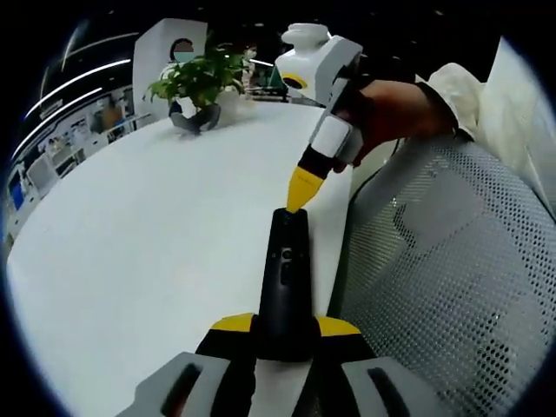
Q1. Depth estimate for the plant @ 201,82, please. Round it.
A1. ~42 centimetres

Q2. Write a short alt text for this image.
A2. Wrist-camera view of a gripper reaching for a slim black object on a white tabletop, with a leafy plant behind.

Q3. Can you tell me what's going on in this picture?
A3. A gripper with yellow-tipped fingers is at one end of a dark handheld device over a white table, while a person's hand holds another yellow-tipped tool at the other end.

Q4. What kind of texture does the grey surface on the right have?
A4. A mesh of small holes

Q5. Depth estimate for the point at 371,199, please. Round it.
A5. ~21 centimetres

Q6. At what distance from the camera does the point @ 285,261 appear? Round it.
A6. ~13 centimetres

